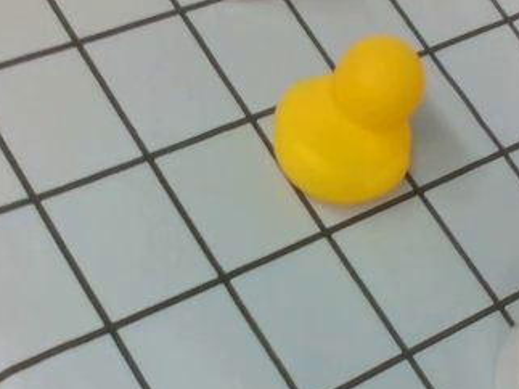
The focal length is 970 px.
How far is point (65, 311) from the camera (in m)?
0.288
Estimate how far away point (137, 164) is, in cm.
31.6
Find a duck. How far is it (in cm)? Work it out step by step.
Location: (349, 121)
Endpoints: (329, 203), (362, 39)
Size in pixels = sqrt((362 - 329)**2 + (203 - 39)**2) = 167 px
Physical size ~ 5.3 cm
Distance from the camera = focal length * physical size / size in pixels = 970 * 5.3 / 167 = 30.8 cm
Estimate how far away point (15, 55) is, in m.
0.321
